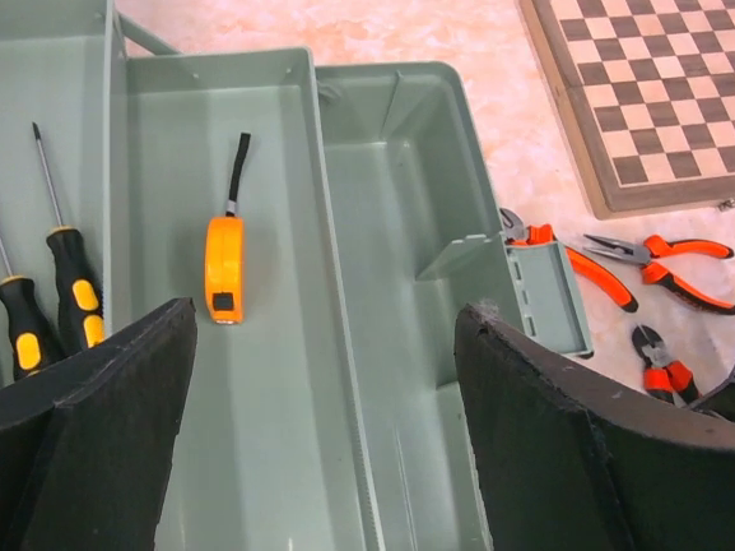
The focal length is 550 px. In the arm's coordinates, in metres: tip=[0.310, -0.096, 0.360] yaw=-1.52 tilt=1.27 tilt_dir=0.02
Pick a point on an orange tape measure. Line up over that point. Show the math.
Orange tape measure: at (224, 268)
Spot straight below the gripper: (289, 409)
Offset right in the image: about -0.041 m
Offset up in the image: about 0.071 m
Image right, in the arm's axes = (cos(yaw), sin(yaw)) = (cos(-1.52), sin(-1.52)) = (0.051, -0.999)
Image up, in the arm's axes = (-sin(yaw), cos(yaw)) = (0.999, 0.051)
Move = offset right * image right + offset up * image up = -0.041 * (0.051, -0.999) + 0.071 * (0.999, 0.051) = (0.069, 0.045) m
Target = tip + move = (0.310, -0.096) + (0.069, 0.045) = (0.379, -0.051) m
Distance to move = sqrt(0.069^2 + 0.045^2) = 0.082 m
Lined up before moving (within 0.02 m)? 0.082 >= 0.02, so no
